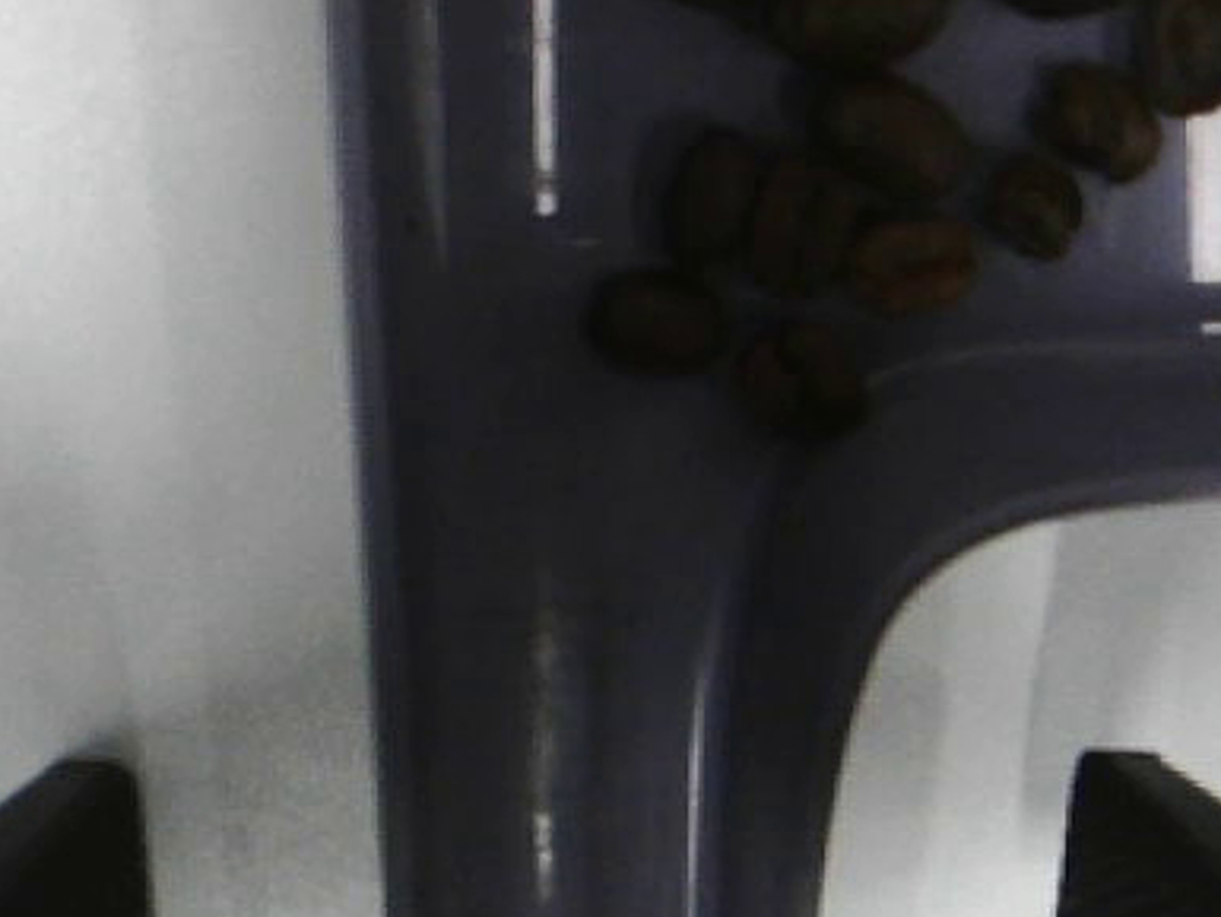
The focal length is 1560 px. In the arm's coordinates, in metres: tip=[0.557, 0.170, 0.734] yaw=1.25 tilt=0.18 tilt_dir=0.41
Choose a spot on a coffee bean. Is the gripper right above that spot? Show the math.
Coffee bean: pixel (921, 20)
Where the gripper would land: (560, 681)
Gap right in the image: about 0.027 m
Gap up in the image: about 0.058 m
Image right, in the arm's axes = (cos(yaw), sin(yaw)) = (cos(1.25), sin(1.25)) = (0.315, 0.949)
Image up, in the arm's axes = (-sin(yaw), cos(yaw)) = (-0.949, 0.315)
Move = gap right * image right + gap up * image up = 0.027 * (0.315, 0.949) + 0.058 * (-0.949, 0.315) = (-0.047, 0.044) m
New position = tip + move = (0.557, 0.170) + (-0.047, 0.044) = (0.510, 0.214) m
Distance to move = sqrt((-0.047)^2 + 0.044^2) = 0.064 m
Lined up (within 0.02 m)? 0.064 >= 0.02, so no
